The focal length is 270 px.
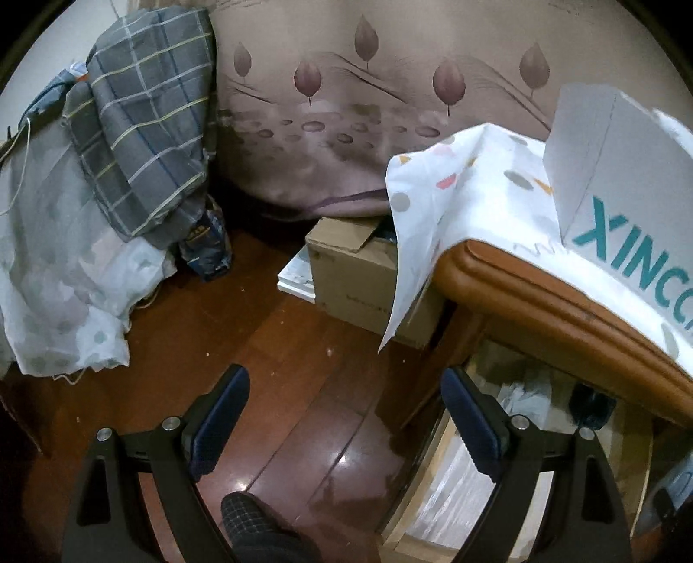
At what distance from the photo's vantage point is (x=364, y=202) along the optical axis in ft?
1.803

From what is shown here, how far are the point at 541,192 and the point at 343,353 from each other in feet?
1.763

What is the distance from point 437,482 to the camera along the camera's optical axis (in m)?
0.229

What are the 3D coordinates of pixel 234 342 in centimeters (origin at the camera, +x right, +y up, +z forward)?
(-29.0, -12.5, 64.9)

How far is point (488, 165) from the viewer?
0.206 metres

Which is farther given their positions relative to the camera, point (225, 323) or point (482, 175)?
point (225, 323)

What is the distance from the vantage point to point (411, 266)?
1.234 feet

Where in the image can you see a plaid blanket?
(143, 126)

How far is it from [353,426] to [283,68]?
773 millimetres

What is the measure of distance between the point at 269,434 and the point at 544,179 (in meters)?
0.637

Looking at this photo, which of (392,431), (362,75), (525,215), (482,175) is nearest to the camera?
(525,215)

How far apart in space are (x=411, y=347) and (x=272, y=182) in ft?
1.825

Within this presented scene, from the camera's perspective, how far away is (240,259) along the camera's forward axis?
0.854 m

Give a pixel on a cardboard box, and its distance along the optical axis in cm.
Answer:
(364, 277), 52.9 cm

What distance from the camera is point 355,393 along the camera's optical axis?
0.564 meters

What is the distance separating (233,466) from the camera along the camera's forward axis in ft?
1.480

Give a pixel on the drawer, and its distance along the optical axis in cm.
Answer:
[429, 455], 20.5 cm

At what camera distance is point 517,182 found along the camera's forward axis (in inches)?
7.26

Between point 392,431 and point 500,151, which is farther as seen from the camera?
point 392,431

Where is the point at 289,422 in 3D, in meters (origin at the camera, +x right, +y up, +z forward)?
(-0.122, -0.277, 0.521)
